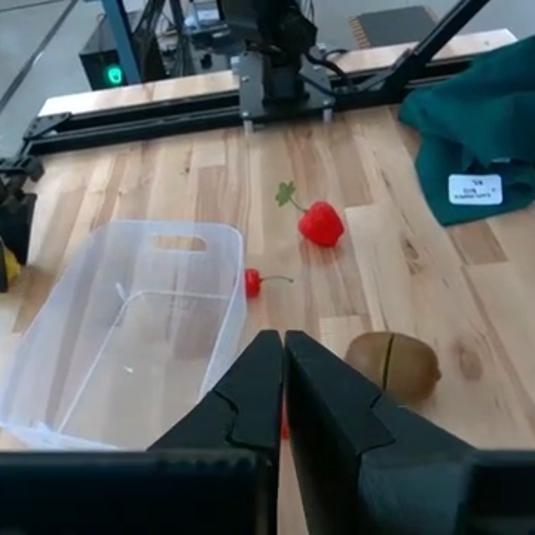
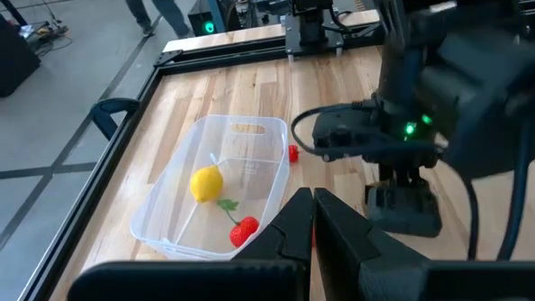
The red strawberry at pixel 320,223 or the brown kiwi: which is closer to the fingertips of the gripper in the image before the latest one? the brown kiwi
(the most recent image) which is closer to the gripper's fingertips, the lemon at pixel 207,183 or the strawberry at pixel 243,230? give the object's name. the strawberry
